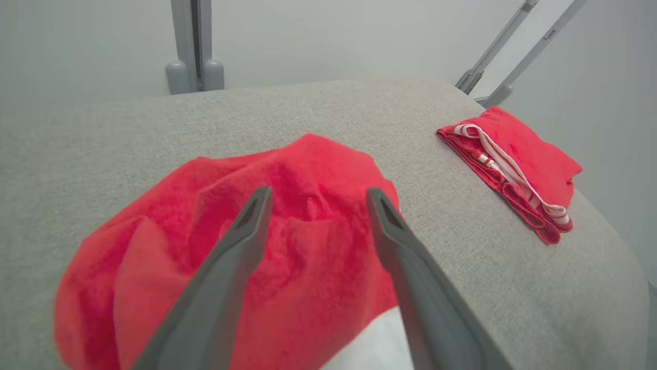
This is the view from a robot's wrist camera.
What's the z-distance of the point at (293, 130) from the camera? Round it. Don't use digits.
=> twenty-five centimetres
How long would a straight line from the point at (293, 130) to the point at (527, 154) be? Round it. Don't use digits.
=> thirty centimetres
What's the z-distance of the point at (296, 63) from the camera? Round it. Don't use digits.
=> sixty-one centimetres
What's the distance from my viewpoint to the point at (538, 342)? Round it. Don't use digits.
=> nineteen centimetres
